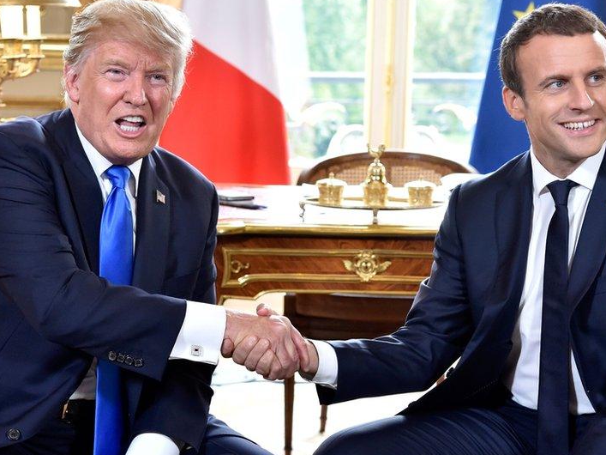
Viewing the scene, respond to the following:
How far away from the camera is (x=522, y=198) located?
229 centimetres

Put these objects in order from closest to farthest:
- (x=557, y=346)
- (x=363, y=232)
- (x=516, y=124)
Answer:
(x=557, y=346)
(x=363, y=232)
(x=516, y=124)

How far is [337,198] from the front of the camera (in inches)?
130

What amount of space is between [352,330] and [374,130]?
2.54 meters

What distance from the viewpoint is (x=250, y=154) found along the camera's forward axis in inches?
222

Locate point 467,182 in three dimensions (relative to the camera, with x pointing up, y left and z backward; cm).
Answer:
(10, -38, -241)

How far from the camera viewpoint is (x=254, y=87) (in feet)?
18.2

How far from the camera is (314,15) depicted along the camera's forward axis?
19.6ft

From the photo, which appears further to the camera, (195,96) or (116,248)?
(195,96)

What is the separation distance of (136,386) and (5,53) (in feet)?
7.91

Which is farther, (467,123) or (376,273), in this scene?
(467,123)

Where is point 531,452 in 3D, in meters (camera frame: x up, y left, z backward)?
(-0.47, -0.48, -2.19)

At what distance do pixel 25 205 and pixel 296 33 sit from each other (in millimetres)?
4030

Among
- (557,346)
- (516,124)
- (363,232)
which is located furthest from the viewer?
(516,124)

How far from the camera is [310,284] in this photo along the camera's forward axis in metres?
3.12

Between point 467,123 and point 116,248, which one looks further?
point 467,123

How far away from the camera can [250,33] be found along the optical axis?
553 cm

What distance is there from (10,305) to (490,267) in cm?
101

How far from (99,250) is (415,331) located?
28.3 inches

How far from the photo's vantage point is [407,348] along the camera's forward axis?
90.9 inches

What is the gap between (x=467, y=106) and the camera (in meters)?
5.95

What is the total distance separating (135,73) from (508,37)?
817 mm

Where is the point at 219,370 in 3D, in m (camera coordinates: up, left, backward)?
(-0.66, 0.39, -4.84)
